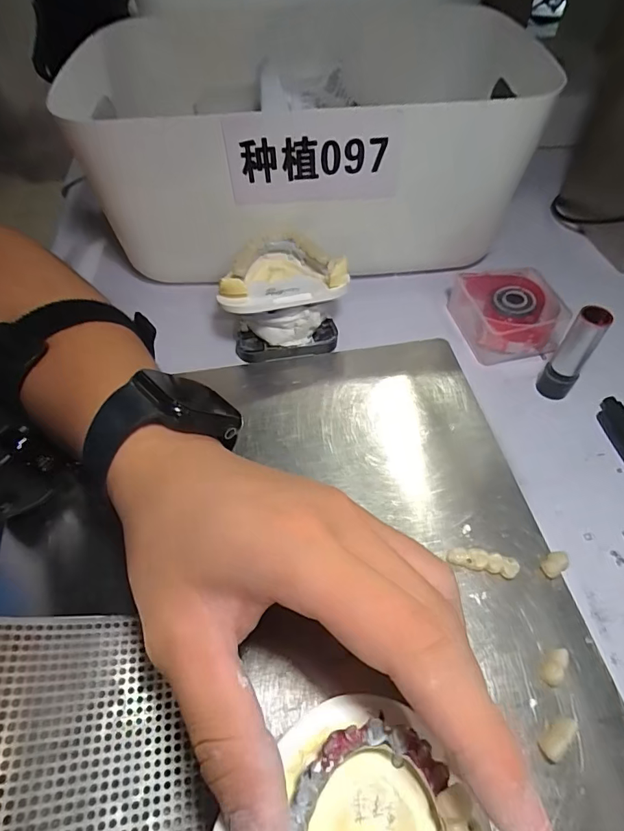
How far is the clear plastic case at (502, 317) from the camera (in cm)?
30.3
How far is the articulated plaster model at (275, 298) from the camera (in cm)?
29.9
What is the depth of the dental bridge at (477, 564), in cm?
21.6
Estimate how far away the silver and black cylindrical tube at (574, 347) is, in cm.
25.8
